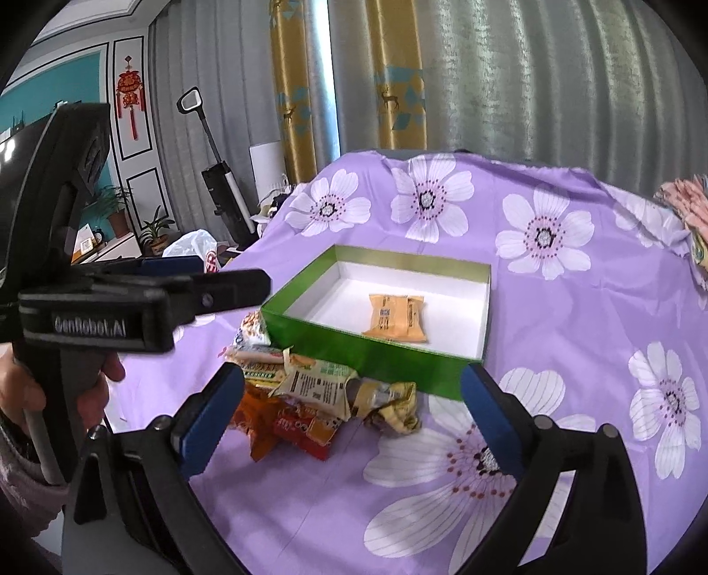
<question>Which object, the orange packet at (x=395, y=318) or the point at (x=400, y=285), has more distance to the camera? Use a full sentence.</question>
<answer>Between the orange packet at (x=395, y=318) and the point at (x=400, y=285), the object deeper in the scene is the point at (x=400, y=285).</answer>
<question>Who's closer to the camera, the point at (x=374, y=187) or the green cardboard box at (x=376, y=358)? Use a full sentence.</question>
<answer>Between the point at (x=374, y=187) and the green cardboard box at (x=376, y=358), the lens is nearest to the green cardboard box at (x=376, y=358).</answer>
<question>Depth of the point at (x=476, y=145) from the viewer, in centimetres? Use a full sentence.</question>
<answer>The camera sees the point at (x=476, y=145) at a depth of 86.7 centimetres.</answer>
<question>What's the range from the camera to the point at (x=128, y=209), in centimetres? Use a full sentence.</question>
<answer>The estimated depth of the point at (x=128, y=209) from the camera is 159.3 centimetres.</answer>
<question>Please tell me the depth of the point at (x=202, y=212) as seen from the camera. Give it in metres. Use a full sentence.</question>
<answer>The z-distance from the camera to the point at (x=202, y=212) is 1.834 metres.</answer>
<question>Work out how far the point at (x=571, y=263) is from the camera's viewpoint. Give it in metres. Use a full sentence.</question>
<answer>From where the picture was taken, the point at (x=571, y=263) is about 0.437 metres away.</answer>
